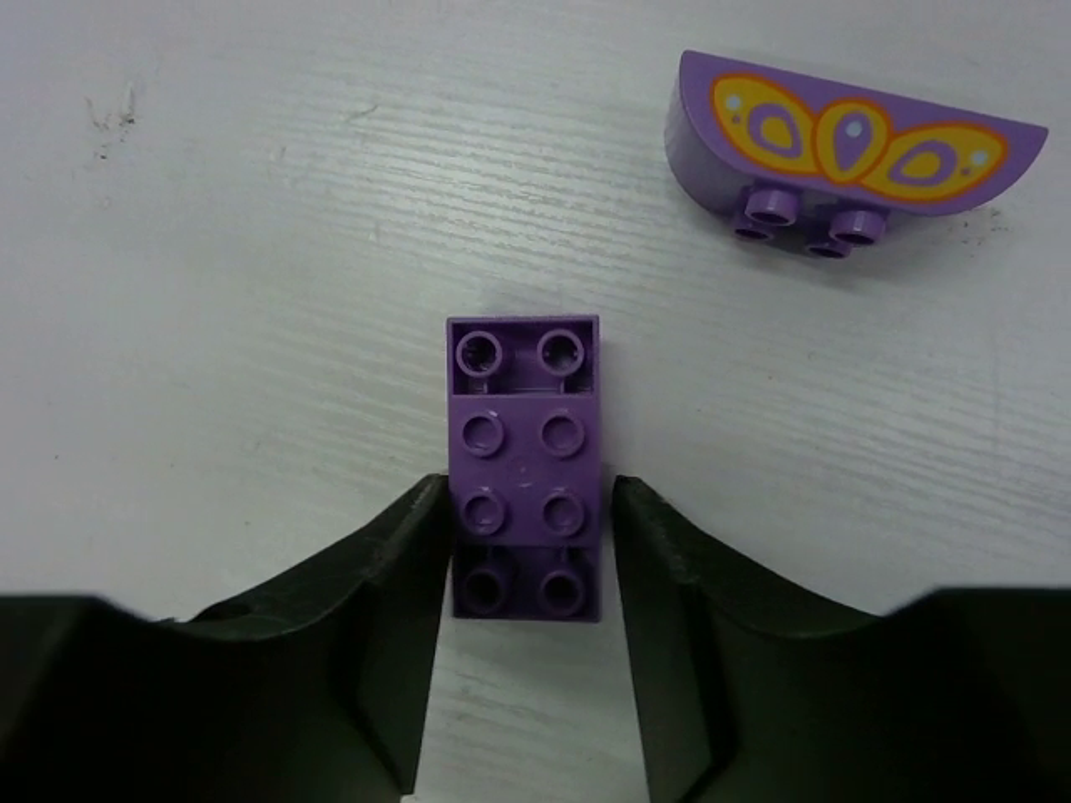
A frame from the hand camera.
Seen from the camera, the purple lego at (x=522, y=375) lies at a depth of 13.8 centimetres.
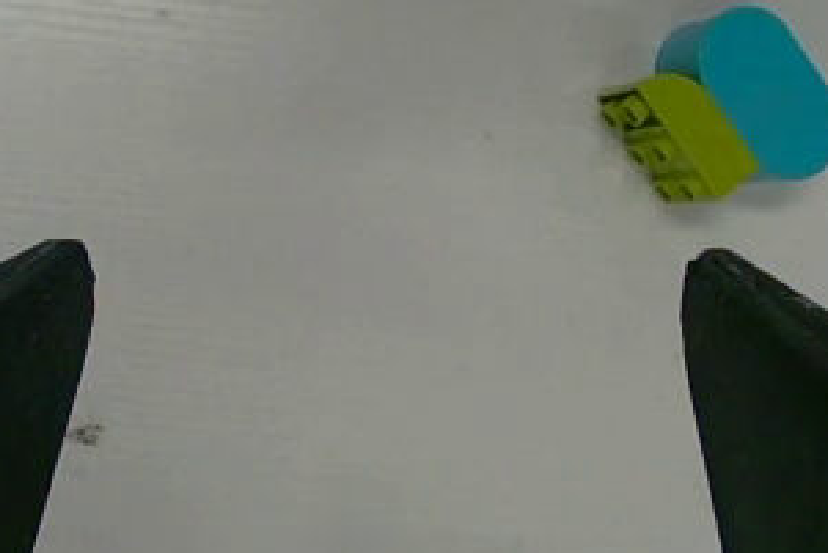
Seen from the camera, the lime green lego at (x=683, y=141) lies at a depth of 34.2 centimetres.
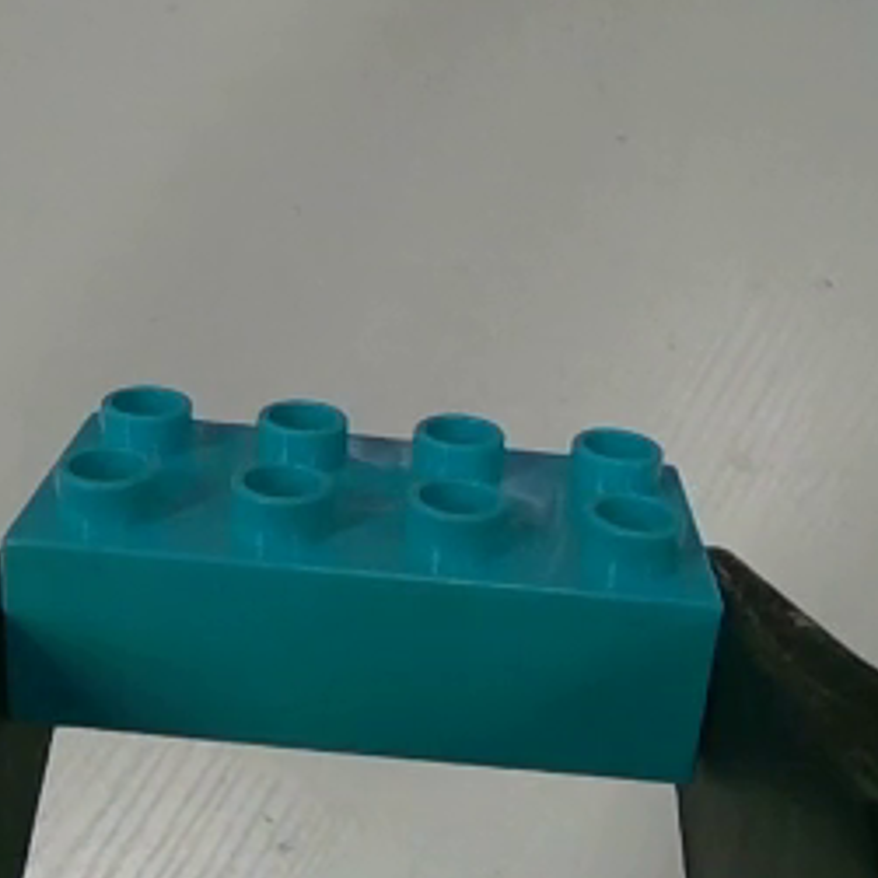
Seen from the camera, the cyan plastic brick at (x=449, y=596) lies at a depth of 11.7 centimetres.
